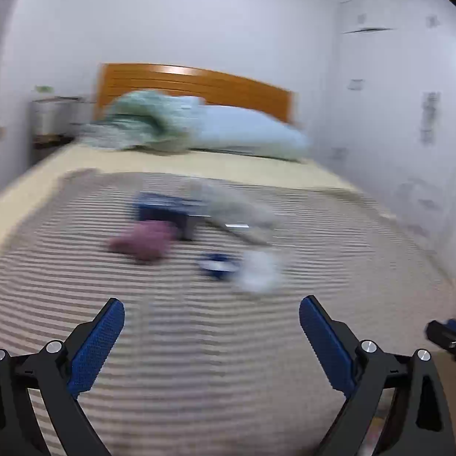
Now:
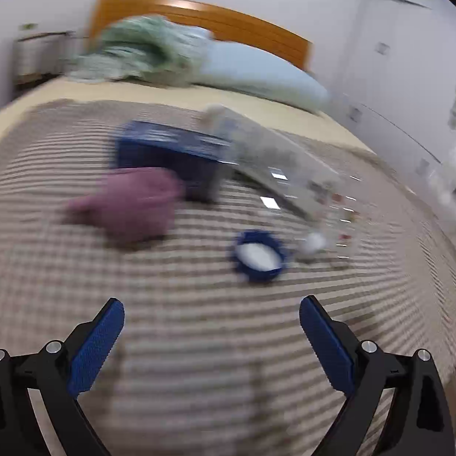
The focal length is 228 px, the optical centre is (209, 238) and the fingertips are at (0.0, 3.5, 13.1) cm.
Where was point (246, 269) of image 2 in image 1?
[218, 280]
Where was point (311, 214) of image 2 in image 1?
[262, 244]
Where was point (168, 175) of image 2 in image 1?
[166, 224]
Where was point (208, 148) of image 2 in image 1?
[190, 208]
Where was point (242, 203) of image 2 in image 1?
[211, 240]
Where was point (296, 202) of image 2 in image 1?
[249, 237]
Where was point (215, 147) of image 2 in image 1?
[195, 207]
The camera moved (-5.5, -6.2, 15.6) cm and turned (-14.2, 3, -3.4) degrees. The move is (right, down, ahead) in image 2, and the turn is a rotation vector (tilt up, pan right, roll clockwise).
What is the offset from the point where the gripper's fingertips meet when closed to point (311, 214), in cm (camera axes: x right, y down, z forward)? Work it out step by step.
Match in image 1: (262, 244)
Lens distortion: too large to triangulate
Depth ≈ 30.5 cm
Right of the camera ≈ 14.7 cm
Down from the camera ≈ -3.4 cm
Offset = (right, down, depth) − fingertips = (14.7, -3.4, 30.5) − (0.0, 3.5, 13.1) = (14.7, -6.9, 17.4) cm
If I closed now, would that point be between the fingertips? no
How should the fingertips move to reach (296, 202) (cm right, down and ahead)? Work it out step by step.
Match in image 1: (249, 237)
Lens distortion: too large to triangulate
Depth ≈ 30.2 cm
Right of the camera ≈ 12.3 cm
Down from the camera ≈ -5.0 cm
Offset = (right, down, depth) − fingertips = (12.3, -5.0, 30.2) − (0.0, 3.5, 13.1) = (12.3, -8.5, 17.1) cm
If I closed now, would that point be between the fingertips? no
